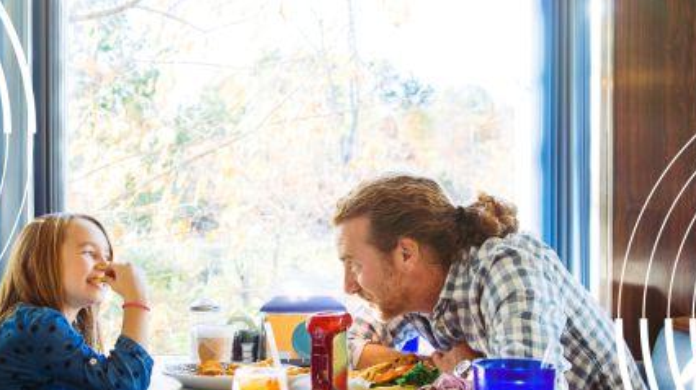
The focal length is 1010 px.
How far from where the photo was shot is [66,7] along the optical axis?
3.67 metres

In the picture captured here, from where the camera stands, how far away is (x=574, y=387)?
7.06 ft

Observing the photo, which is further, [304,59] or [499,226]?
[304,59]

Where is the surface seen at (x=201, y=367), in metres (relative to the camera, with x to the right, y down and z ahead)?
(-0.35, 0.41, 2.38)

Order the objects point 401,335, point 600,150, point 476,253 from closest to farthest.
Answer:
1. point 476,253
2. point 401,335
3. point 600,150

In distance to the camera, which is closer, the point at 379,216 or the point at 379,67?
the point at 379,216

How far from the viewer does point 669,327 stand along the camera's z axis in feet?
3.25

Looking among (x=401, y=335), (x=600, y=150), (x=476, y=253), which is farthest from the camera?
(x=600, y=150)

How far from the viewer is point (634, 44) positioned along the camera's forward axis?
3.11 metres

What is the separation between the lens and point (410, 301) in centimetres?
236

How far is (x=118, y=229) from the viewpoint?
3.74 m

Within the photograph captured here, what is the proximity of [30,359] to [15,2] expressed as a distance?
166 centimetres

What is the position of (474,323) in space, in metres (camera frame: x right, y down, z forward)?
(0.28, 0.28, 2.22)

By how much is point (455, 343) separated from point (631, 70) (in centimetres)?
120

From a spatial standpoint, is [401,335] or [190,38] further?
[190,38]

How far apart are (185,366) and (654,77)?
5.31ft

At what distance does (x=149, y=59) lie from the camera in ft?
12.4

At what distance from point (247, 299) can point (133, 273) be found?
1.28 m

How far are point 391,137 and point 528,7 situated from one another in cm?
69

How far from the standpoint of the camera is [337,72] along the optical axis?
3.78 meters

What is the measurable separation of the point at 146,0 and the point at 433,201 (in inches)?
75.6

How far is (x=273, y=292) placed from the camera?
3752mm

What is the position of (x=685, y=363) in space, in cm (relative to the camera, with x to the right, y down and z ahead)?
(82, 41, 249)
